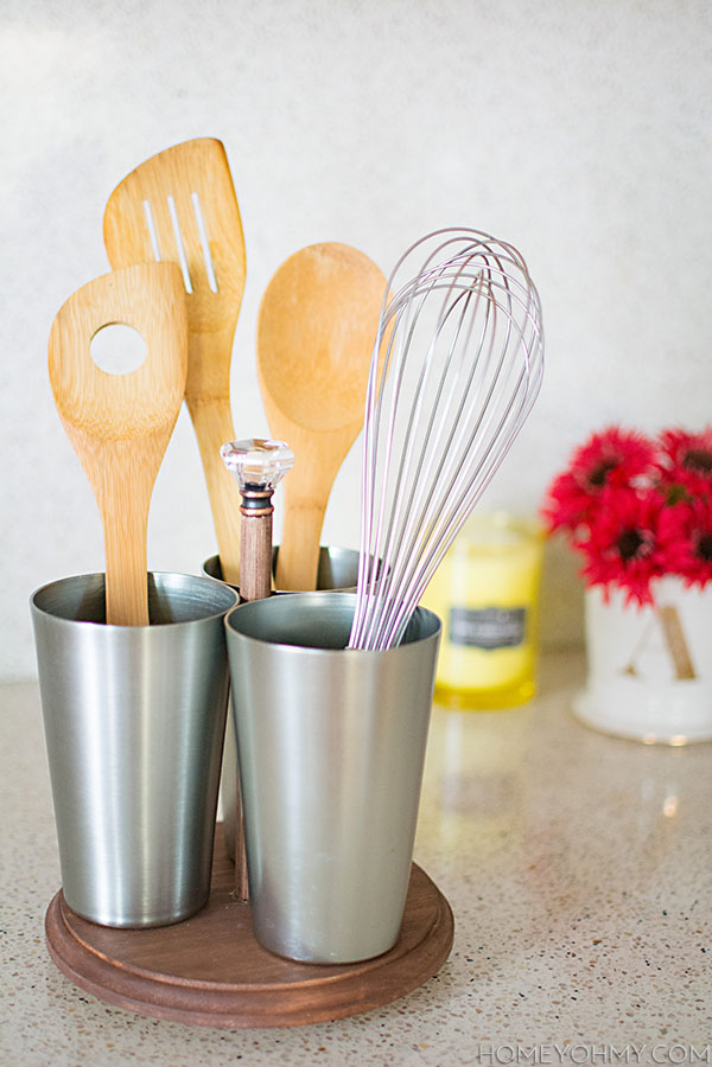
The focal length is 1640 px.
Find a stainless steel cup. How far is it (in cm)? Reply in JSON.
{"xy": [329, 771], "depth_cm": 63.7}
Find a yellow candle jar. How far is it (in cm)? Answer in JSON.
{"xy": [489, 612], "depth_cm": 103.9}
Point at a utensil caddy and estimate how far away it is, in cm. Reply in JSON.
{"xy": [234, 957], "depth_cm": 67.6}
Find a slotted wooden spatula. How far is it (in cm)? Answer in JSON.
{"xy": [214, 287], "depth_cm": 72.1}
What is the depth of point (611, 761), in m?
0.974
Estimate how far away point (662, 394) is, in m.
1.167
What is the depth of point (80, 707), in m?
0.658
